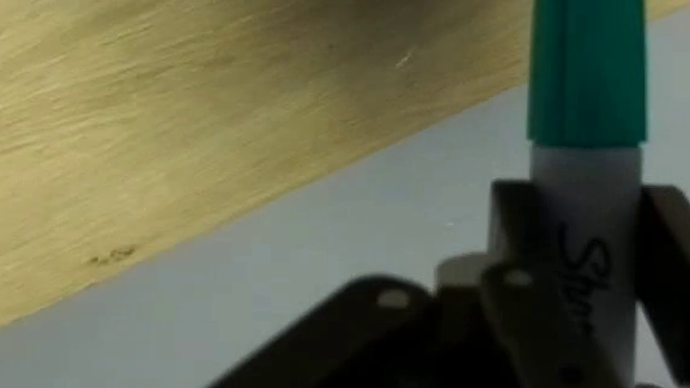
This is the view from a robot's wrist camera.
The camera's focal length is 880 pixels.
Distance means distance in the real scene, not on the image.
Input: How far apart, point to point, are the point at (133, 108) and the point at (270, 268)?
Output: About 389 millimetres
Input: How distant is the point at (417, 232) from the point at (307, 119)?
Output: About 355 millimetres
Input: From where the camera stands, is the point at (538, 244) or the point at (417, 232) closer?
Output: The point at (538, 244)
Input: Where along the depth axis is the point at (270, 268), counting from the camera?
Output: About 800 millimetres
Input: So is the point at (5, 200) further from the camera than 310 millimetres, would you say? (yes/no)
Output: Yes
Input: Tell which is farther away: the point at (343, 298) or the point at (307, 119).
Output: The point at (307, 119)
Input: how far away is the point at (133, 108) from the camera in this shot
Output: About 428 millimetres
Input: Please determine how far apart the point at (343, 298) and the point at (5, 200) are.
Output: About 367 millimetres
